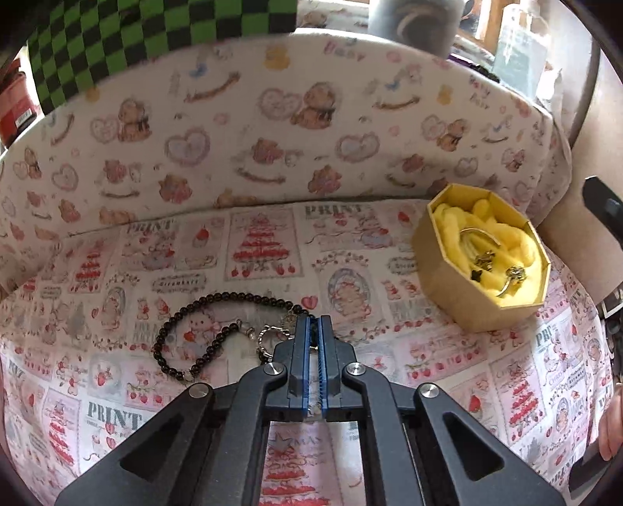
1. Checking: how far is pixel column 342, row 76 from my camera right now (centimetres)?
Roughly 12.3 cm.
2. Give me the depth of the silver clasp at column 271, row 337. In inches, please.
Roughly 5.3 in.
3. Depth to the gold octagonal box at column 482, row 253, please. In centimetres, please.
Roughly 16.4 cm.
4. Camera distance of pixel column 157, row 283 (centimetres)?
Roughly 14.9 cm.
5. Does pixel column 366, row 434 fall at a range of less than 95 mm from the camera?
Yes.
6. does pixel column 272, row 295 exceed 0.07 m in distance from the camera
Yes.
